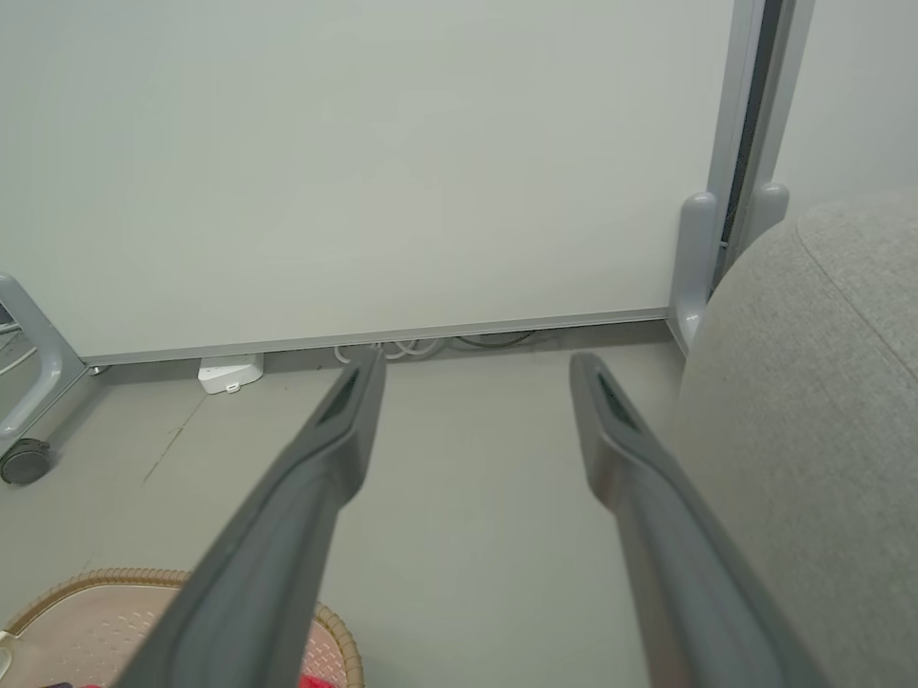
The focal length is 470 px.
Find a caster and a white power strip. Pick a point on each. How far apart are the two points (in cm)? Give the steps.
Caster: pixel (25, 462), depth ≈ 63.2 cm
White power strip: pixel (228, 373), depth ≈ 73.7 cm
Gap across the image ≈ 27.0 cm
Depth gap = 73.7 - 63.2 = 10.5 cm
Distance = √(gap across the image² + depth gap²) = √(27.0² + 10.5²) = 29.0 cm
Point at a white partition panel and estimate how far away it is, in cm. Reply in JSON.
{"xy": [302, 172], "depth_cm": 53.8}
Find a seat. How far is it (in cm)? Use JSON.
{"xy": [906, 383], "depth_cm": 18.2}
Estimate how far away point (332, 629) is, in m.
0.302
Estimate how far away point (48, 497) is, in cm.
61.8
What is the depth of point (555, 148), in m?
0.514
